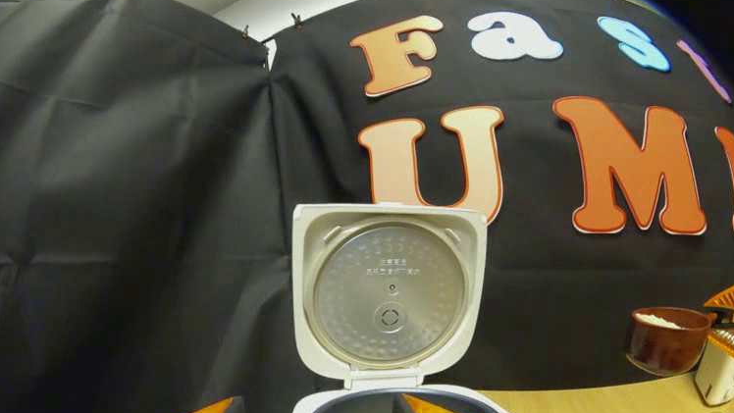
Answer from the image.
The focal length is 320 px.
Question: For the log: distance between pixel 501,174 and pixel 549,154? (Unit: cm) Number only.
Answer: 11.5

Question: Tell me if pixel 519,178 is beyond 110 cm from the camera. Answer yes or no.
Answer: No

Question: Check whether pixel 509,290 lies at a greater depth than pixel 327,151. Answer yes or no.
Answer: No

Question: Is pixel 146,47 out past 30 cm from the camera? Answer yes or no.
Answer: Yes

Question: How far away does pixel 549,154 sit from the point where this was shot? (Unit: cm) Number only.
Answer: 55.2

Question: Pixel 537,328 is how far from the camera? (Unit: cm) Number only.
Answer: 53.3

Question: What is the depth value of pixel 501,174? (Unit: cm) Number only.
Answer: 59.8

